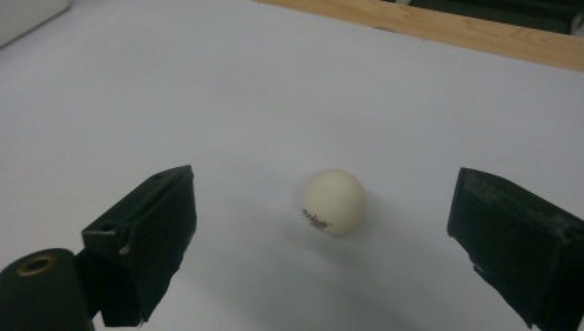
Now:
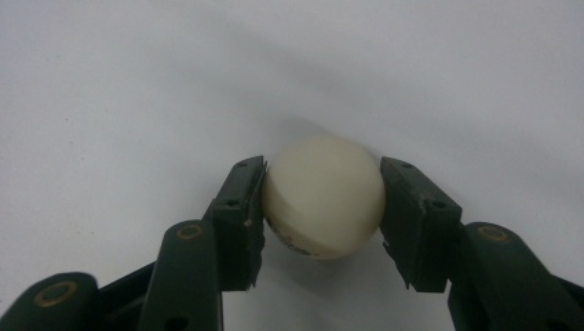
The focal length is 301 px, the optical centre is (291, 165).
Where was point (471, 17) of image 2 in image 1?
[423, 111]
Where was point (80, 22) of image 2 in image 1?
[202, 131]
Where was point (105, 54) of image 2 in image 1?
[214, 145]
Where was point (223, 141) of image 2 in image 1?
[280, 184]
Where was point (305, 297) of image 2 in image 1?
[333, 270]
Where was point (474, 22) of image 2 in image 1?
[425, 114]
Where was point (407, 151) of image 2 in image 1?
[390, 184]
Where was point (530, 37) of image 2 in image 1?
[462, 119]
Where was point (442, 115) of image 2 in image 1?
[411, 164]
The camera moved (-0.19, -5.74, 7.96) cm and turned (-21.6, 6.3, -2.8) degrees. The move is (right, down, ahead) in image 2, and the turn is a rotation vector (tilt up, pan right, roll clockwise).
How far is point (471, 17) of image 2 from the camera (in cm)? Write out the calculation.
In image 1: (423, 111)
Lens distortion: small
With the camera's turn undone = (423, 111) rotated by (21.6, -6.3, 2.8) degrees = (407, -9)
Parallax in x = 407 - 471 = -64 px
Pixels from centre = 407 - 291 = 116 px
Depth = (focal length · move right - pixels from centre · move ahead) / parallax = (301 · (-0.19) - 116 · 7.96) / (-64) = (-57.19 - 923.36) / (-64) = -980.55 / (-64) = 15.3 cm
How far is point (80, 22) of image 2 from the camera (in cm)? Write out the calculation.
In image 1: (202, 131)
Lens distortion: small
With the camera's turn undone = (202, 131) rotated by (21.6, -6.3, 2.8) degrees = (155, -6)
Parallax in x = 155 - 80 = 75 px
Pixels from centre = 155 - 291 = -136 px
Depth = (focal length · move right - pixels from centre · move ahead) / parallax = (301 · (-0.19) - (-136) · 7.96) / 75 = (-57.19 - (-1082.56)) / 75 = 1025.37 / 75 = 13.7 cm
